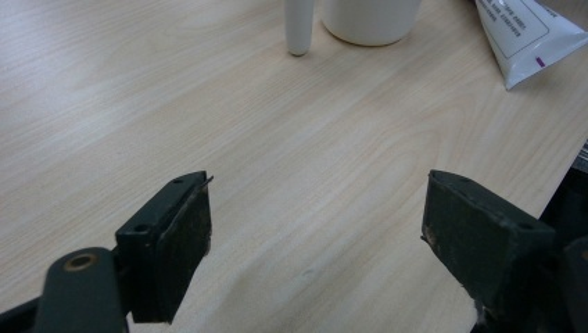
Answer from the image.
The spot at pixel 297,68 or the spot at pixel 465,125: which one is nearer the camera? spot at pixel 465,125
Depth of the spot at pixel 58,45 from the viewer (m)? 0.219
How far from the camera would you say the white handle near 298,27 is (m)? 0.192
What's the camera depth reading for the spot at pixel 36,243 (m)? 0.132
